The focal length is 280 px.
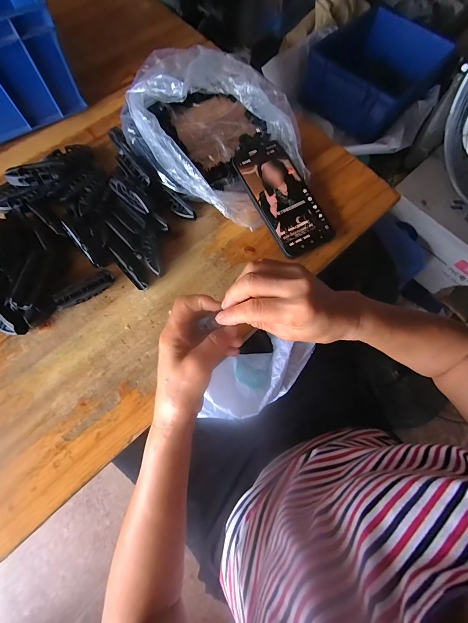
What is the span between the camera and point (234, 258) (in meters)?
0.375

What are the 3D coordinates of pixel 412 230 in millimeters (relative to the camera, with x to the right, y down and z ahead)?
(480, -217, 756)

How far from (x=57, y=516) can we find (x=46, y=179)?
1.075 meters

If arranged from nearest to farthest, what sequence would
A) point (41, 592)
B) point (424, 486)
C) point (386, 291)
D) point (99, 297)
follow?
point (424, 486) < point (99, 297) < point (386, 291) < point (41, 592)

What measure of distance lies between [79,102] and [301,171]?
1.169ft

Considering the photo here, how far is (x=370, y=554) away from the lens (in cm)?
20.0

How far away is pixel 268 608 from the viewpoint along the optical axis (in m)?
0.210

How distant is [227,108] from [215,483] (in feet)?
2.041

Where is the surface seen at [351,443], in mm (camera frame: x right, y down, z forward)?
(155, 175, 373)

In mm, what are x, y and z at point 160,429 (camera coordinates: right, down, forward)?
(-65, 105, 251)

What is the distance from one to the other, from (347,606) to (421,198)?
0.836 meters

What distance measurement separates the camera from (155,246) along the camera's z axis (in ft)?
1.179

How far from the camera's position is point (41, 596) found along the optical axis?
33.92 inches

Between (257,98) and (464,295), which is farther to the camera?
(464,295)

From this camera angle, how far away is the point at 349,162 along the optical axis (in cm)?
43.5

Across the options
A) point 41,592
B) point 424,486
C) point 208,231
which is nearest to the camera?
point 424,486

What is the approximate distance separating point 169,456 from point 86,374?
0.469ft

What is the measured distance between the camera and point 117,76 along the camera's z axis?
0.479 meters

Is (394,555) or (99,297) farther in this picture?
(99,297)

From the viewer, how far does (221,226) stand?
39.4cm

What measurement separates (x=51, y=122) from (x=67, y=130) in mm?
25

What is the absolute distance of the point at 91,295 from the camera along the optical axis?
0.345 meters

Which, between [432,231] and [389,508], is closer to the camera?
[389,508]
